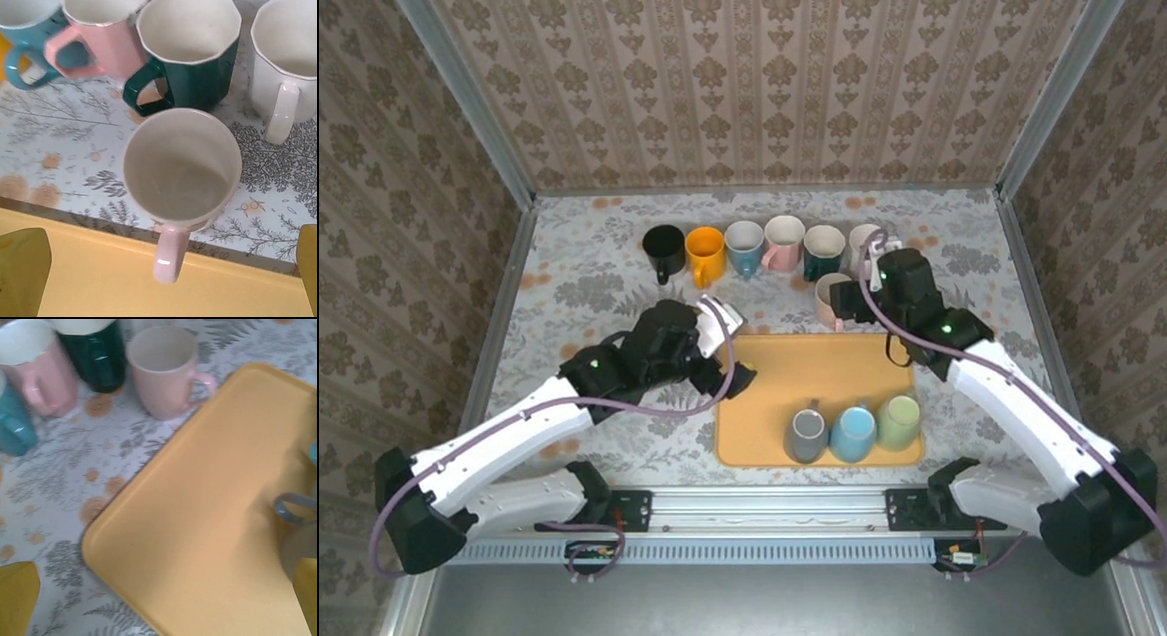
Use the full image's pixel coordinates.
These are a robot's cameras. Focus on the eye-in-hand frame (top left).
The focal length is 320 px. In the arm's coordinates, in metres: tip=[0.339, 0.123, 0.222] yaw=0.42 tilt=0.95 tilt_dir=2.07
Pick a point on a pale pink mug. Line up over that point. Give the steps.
Pale pink mug: at (182, 169)
Where the gripper would land: (199, 276)
Gap right in the picture ≈ -0.010 m
Gap up in the picture ≈ 0.092 m
Picture right, in the arm's axes = (cos(yaw), sin(yaw)) = (cos(0.42), sin(0.42)) = (0.913, 0.408)
Picture up, in the arm's axes = (-sin(yaw), cos(yaw)) = (-0.408, 0.913)
Move = gap right × picture right + gap up × picture up = -0.010 × (0.913, 0.408) + 0.092 × (-0.408, 0.913) = (-0.047, 0.080) m
Goal = tip + move = (0.339, 0.123) + (-0.047, 0.080) = (0.292, 0.203) m
Length of the move = √((-0.047)² + 0.080²) = 0.093 m
Lined up already (within 0.02 m)? 0.093 ≥ 0.02, so no
